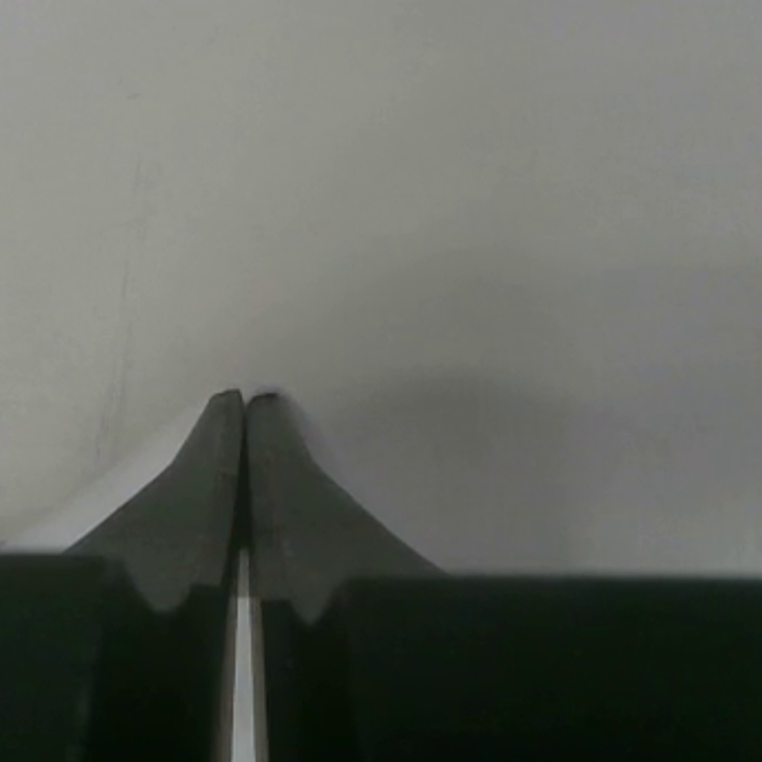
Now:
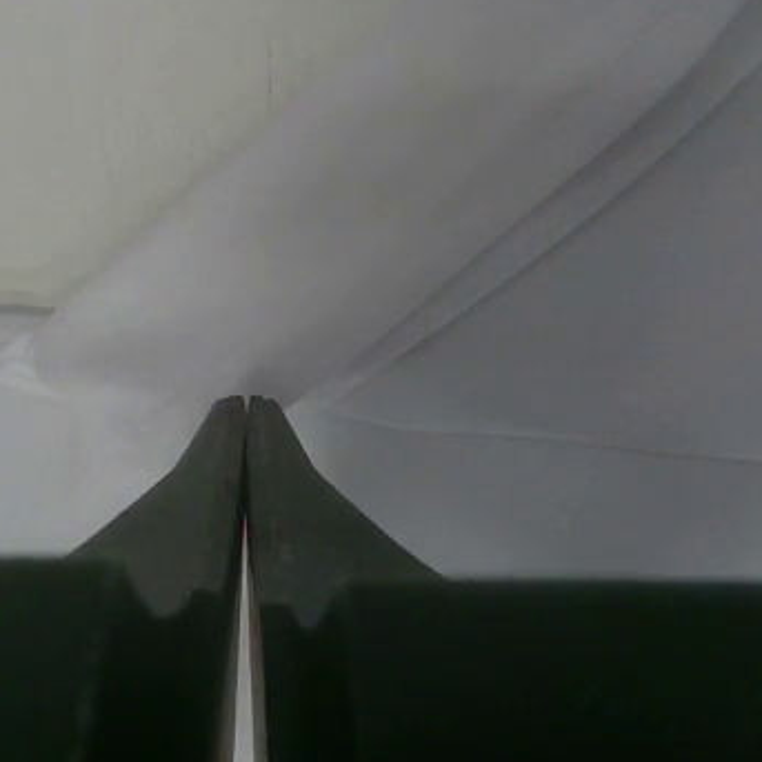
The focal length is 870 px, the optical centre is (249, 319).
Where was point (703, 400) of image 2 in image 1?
[315, 346]
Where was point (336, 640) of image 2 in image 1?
on the gripper
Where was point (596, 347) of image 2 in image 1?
[271, 322]
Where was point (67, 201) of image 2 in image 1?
[0, 254]
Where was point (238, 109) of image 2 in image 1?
[114, 206]
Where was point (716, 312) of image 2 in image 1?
[324, 302]
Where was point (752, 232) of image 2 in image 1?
[340, 265]
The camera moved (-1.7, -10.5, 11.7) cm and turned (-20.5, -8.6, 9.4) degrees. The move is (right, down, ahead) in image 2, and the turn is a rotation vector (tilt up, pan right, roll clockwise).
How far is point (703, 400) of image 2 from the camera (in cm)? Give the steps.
In image 1: (315, 346)
Lens distortion: small
Corrected for the turn = (315, 346) rotated by (20.5, 8.6, -9.4) degrees = (434, -2)
Disparity in y = -2 - 400 = -402 px
Pixels from centre = -2 - 319 = -321 px
Depth = (focal length · move down - pixels from centre · move ahead) / disparity = (870 · (-10.5) - (-321) · 11.7) / (-402) = (-9135 - (-3755.7)) / (-402) = -5379.3 / (-402) = 13.4 cm
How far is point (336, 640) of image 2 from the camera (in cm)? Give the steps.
In image 1: it moves with the camera, so can't triangulate
Estimated depth ≈ 3.4 cm
